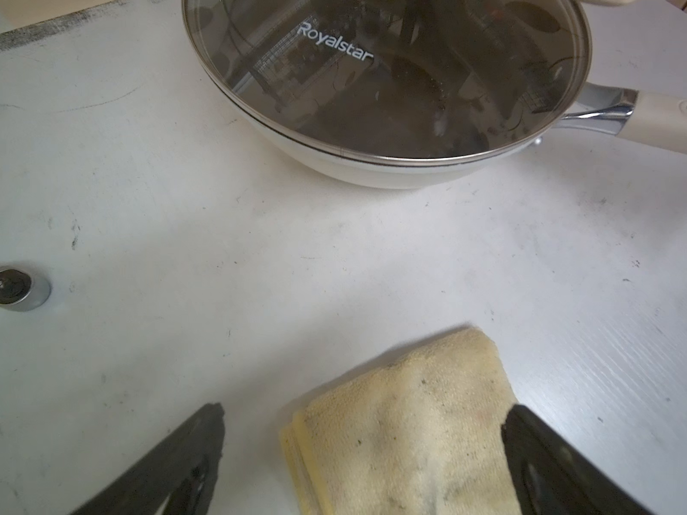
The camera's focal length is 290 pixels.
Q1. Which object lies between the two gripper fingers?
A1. The folded yellow cloth.

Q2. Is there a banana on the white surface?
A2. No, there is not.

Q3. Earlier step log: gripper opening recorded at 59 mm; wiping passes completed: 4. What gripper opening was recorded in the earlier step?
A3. The recorded gripper opening was 59 mm.

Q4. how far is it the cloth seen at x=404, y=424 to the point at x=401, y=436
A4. 7 mm

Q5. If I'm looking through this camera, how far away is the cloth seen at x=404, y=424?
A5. 175 mm

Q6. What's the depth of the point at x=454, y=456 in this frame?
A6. 180 mm

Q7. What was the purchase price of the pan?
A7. It cannot be determined from the photo.

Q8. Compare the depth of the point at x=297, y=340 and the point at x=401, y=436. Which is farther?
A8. The point at x=297, y=340

